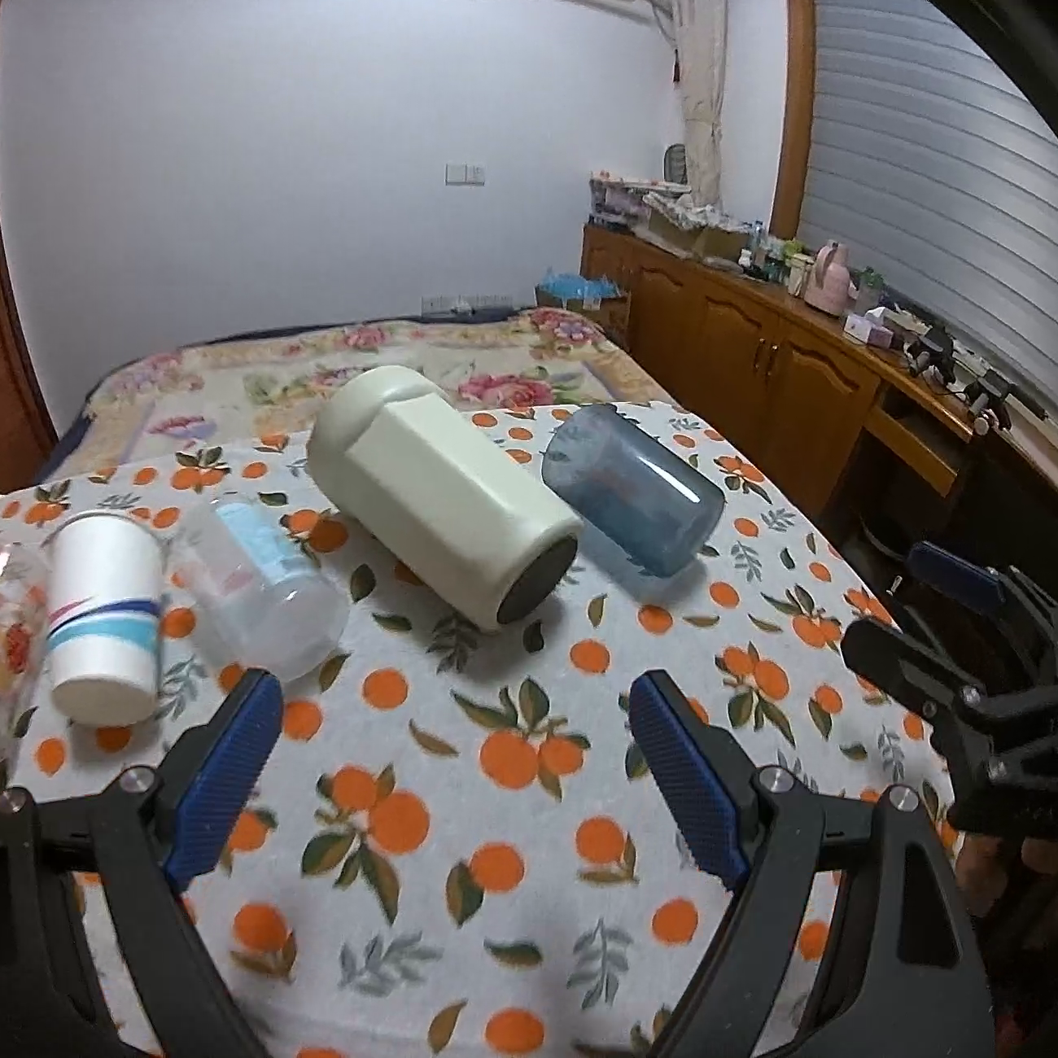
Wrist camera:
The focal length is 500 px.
Would denying that the white paper cup at (107, 563) is to the right of the cream faceted tumbler at (473, 523) be a mistake?
=> no
Moving the cream faceted tumbler at (473, 523) only sideways to close the gap with the white paper cup at (107, 563), does it go left or right?
=> left
